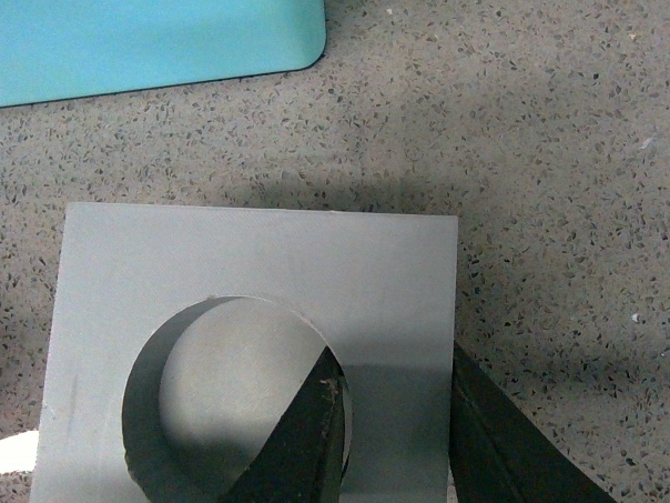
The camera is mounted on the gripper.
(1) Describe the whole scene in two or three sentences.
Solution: A grey block with a large round opening sits at the lower left, with two black gripper fingers on either side of its right-hand wall. Part of a smooth turquoise object with a rounded corner shows at the top left. Both are seen against a speckled grey surface.
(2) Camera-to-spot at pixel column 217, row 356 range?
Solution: 4.0 in
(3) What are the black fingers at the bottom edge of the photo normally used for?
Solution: They are used for gripping and holding objects.
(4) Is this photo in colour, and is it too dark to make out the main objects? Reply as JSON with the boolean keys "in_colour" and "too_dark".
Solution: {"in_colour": true, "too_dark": false}
